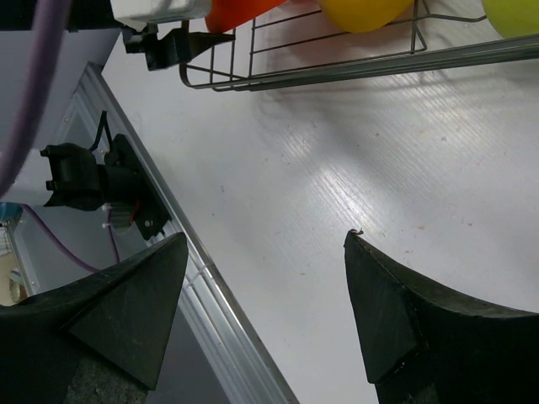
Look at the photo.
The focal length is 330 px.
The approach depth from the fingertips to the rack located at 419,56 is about 20.9 cm.
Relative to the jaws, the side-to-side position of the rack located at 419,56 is 13.3 cm right.
